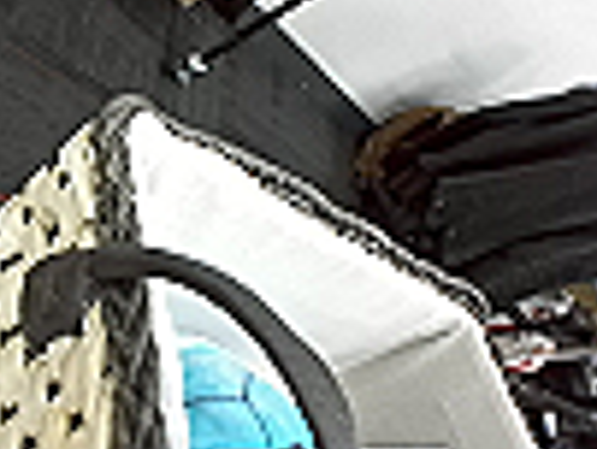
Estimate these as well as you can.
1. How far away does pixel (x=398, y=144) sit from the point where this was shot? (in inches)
84.7 in
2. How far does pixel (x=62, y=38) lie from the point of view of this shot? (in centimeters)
113.3 cm
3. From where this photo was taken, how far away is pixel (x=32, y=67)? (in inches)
41.1 in
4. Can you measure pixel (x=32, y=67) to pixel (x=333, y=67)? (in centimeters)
118.6 cm
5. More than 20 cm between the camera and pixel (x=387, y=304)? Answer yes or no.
yes
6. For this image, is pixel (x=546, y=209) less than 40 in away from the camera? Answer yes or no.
no
